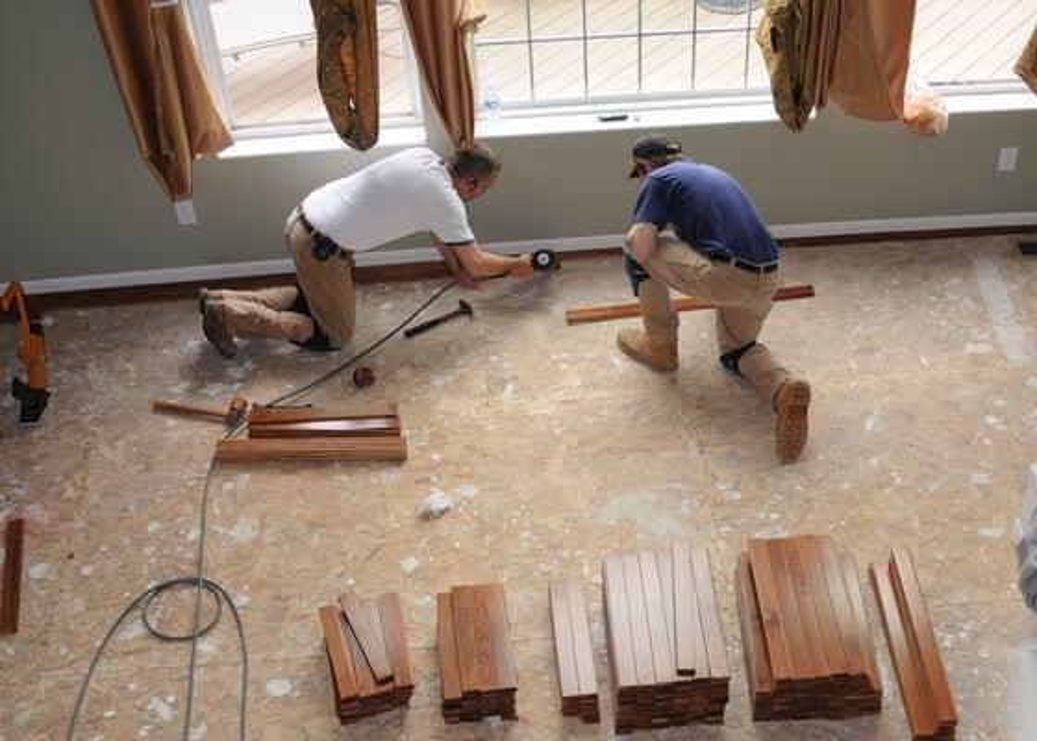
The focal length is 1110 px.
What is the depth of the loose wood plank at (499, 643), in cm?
338.5
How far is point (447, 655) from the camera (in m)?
3.39
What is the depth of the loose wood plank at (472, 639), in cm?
341.0
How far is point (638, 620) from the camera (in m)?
3.33
